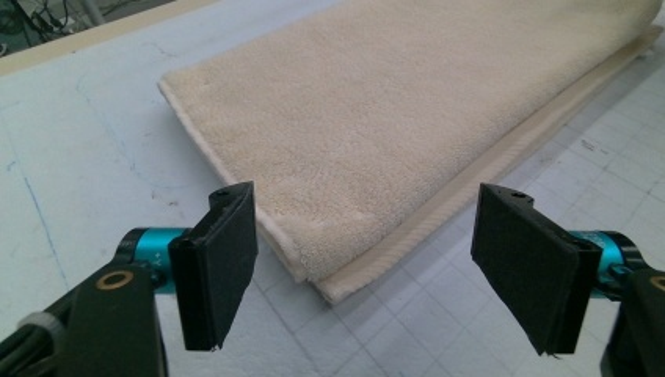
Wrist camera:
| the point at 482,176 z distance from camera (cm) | 19 |
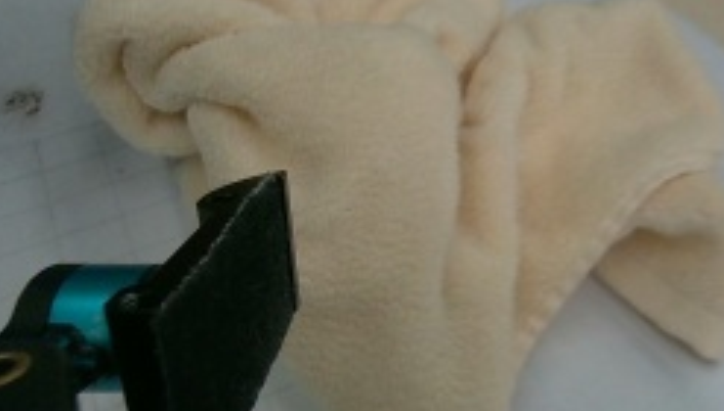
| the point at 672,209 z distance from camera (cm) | 20 |
